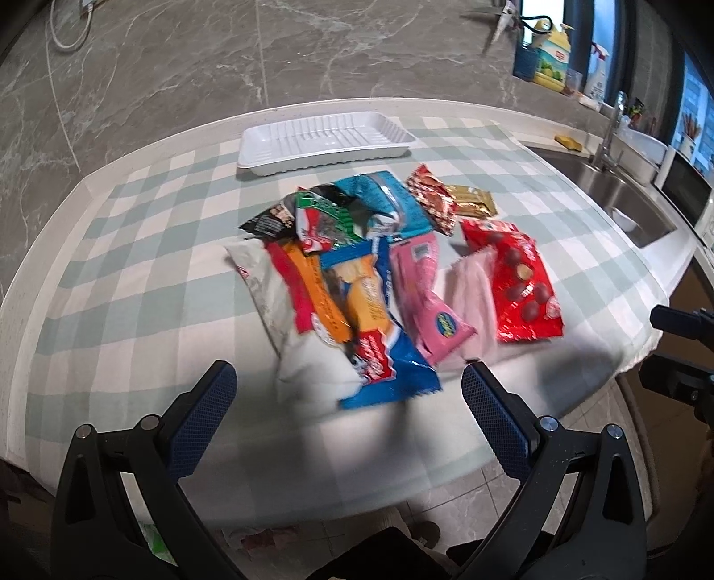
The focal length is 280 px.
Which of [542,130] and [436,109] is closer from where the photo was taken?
[436,109]

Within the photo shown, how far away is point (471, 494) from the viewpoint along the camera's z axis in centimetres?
68.9

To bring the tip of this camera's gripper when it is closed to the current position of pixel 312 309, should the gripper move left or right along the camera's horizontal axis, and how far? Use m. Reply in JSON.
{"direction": "left", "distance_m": 0.024}

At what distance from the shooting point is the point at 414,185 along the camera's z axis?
279 mm

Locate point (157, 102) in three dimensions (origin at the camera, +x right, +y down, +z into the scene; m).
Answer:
(-0.405, -0.392, 0.374)

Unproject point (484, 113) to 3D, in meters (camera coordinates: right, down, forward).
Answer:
(0.357, -0.460, 0.559)

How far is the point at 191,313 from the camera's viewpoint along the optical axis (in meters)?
0.230

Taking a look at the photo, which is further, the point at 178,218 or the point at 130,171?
the point at 130,171

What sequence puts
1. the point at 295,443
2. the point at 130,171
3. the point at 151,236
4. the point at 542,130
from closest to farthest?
the point at 295,443 < the point at 151,236 < the point at 130,171 < the point at 542,130

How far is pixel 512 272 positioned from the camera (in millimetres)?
200

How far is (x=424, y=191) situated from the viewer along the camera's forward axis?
0.925 ft

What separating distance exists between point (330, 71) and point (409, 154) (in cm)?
26.9

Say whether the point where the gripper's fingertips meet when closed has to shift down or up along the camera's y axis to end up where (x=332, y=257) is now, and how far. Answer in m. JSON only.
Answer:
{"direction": "up", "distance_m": 0.061}

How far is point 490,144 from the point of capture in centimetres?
47.5

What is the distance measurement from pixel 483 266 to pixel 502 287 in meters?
0.028

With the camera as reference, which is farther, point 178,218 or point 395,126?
point 395,126

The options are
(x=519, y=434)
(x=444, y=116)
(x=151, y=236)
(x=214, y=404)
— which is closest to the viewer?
(x=519, y=434)

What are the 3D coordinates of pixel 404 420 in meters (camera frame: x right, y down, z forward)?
(0.037, 0.088, 0.167)

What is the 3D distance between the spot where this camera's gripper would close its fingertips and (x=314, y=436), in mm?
74

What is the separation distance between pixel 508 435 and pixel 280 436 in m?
0.146

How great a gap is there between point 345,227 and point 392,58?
1.554 feet

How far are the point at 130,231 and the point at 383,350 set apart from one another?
382 millimetres

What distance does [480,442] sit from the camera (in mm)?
150

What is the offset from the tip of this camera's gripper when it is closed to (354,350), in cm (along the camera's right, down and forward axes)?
(0.3, 0.9, 6.0)

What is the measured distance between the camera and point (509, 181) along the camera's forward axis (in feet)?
1.197

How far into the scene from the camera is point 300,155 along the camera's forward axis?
1.205ft

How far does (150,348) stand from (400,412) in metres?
0.224
